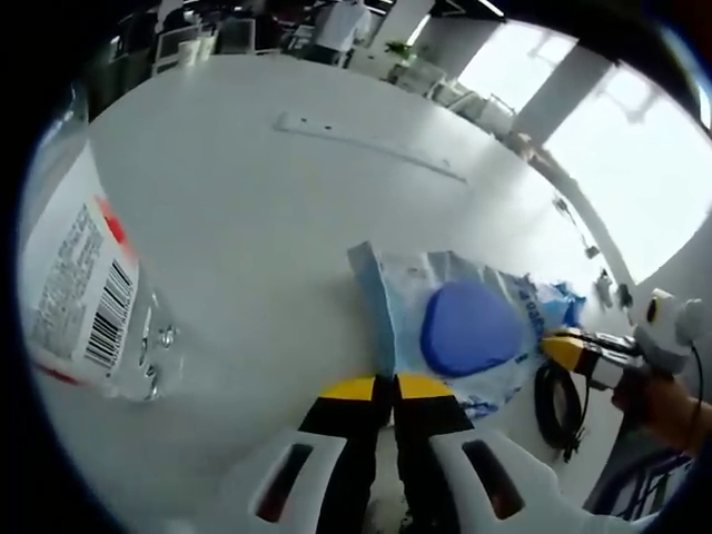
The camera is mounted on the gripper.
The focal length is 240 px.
The camera sees the point at (259,303) at a depth of 124 mm.
The camera sees the point at (457,350) at a depth of 151 mm.
The camera sees the point at (250,431) at a depth of 86 mm.
